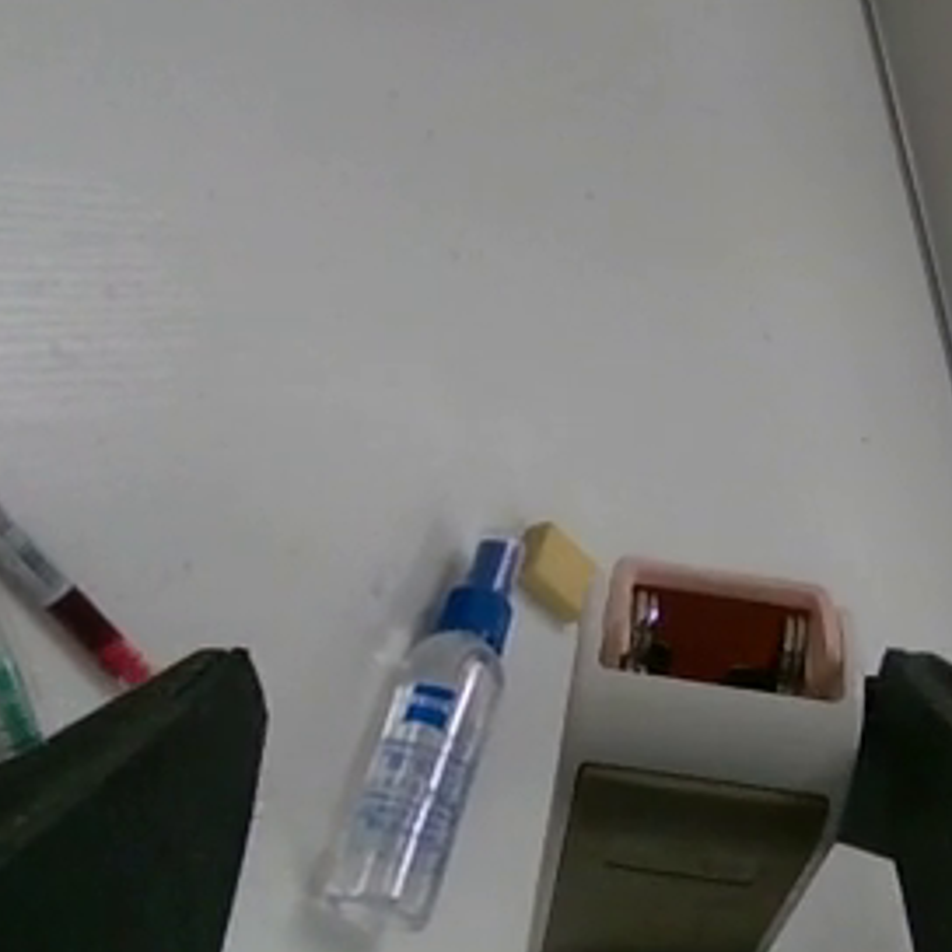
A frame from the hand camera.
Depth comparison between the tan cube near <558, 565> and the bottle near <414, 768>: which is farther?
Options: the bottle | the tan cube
the tan cube
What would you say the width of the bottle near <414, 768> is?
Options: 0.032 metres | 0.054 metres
0.032 metres
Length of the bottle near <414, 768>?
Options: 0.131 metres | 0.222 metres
0.131 metres
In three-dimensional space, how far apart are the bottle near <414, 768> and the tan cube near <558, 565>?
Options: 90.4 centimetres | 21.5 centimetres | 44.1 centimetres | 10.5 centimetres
10.5 centimetres
